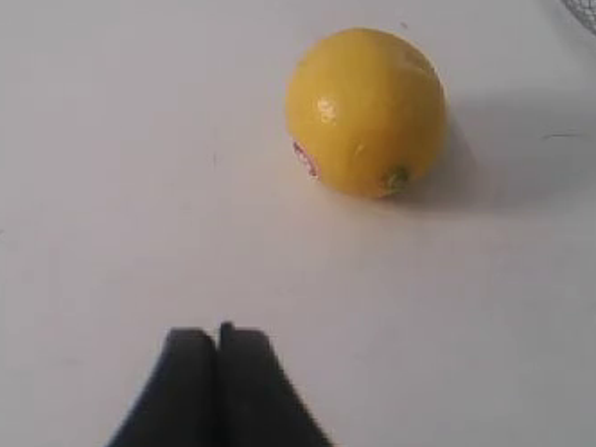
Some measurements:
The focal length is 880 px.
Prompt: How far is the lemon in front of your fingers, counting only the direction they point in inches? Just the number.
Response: 7.0

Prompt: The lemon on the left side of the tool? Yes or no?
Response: no

